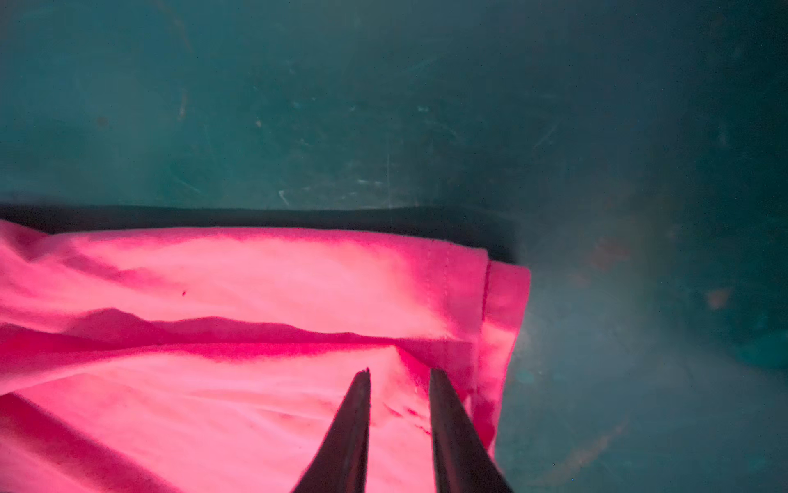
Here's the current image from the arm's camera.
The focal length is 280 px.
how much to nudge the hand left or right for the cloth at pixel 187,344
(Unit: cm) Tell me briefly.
9.7 cm left, roughly.
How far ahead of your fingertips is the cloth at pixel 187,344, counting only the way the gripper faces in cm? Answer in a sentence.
The cloth at pixel 187,344 is 3.5 cm ahead.
